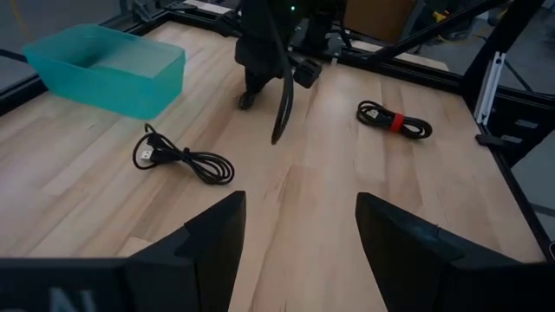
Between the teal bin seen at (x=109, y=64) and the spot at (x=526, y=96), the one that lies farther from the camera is the spot at (x=526, y=96).
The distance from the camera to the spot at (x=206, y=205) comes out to 0.323 m.
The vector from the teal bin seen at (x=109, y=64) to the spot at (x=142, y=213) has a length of 0.343 m.
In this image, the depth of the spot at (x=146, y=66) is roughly 0.484 m.
